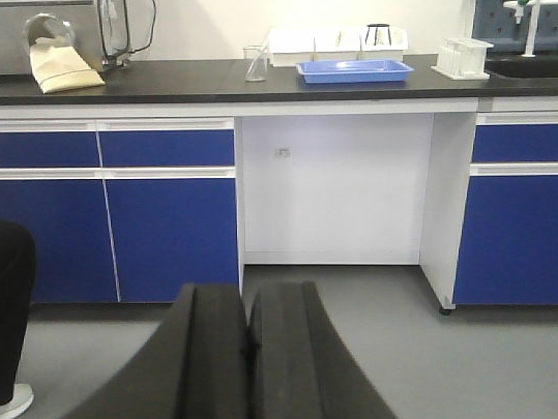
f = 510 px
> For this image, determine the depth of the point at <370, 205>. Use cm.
~187.8 centimeters
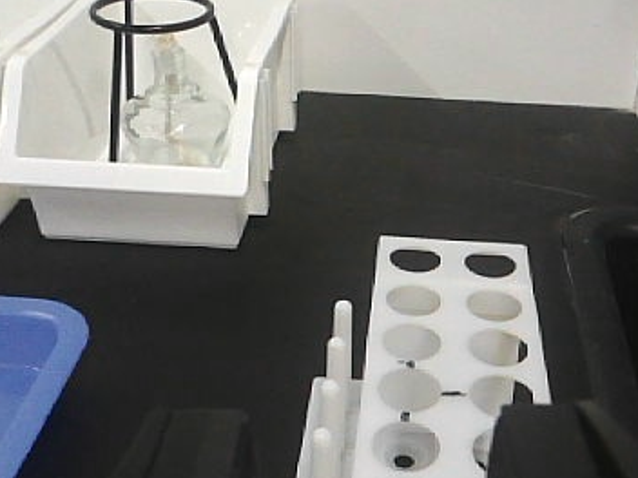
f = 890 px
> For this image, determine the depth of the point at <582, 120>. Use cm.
~74.9 centimeters
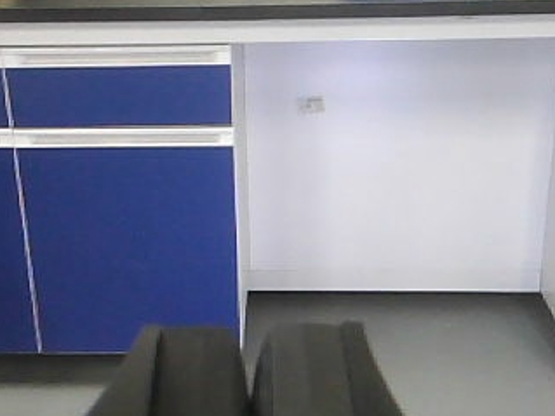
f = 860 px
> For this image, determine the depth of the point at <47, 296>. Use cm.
~161.2 centimeters
